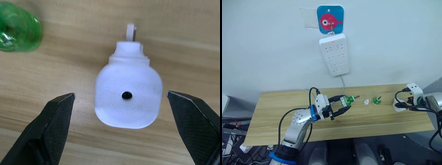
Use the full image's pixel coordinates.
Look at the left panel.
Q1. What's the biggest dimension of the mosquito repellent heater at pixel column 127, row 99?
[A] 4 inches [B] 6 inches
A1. [A]

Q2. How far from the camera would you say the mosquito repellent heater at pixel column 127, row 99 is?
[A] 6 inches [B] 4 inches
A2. [B]

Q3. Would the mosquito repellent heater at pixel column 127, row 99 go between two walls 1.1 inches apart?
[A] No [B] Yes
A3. [A]

